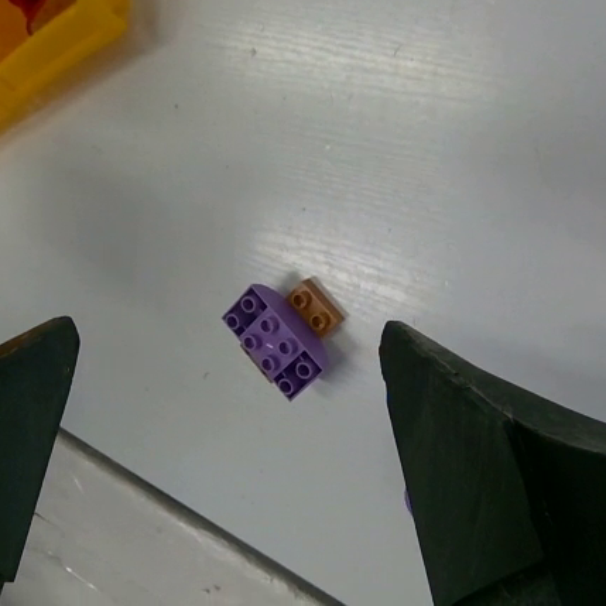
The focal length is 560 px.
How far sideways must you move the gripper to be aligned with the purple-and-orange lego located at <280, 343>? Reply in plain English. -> Approximately 2.4 cm right.
